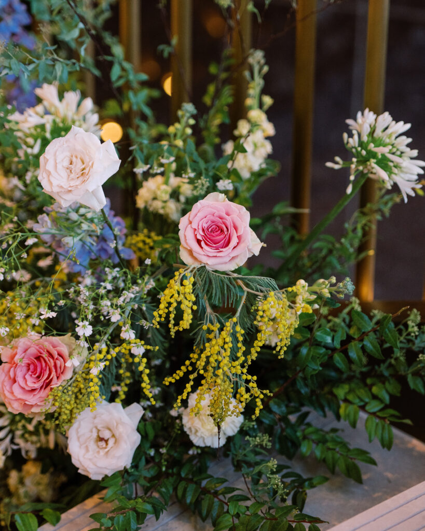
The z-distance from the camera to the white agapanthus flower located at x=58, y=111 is 86.1 centimeters.
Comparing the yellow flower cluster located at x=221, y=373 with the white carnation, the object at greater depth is the white carnation.
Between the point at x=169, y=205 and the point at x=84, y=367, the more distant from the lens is the point at x=169, y=205.
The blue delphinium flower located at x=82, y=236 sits 75.2 centimeters from the camera.
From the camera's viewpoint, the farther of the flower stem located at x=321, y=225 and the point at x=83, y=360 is the flower stem located at x=321, y=225.
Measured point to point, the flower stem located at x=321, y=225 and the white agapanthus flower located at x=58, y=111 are 35.6 centimeters apart.
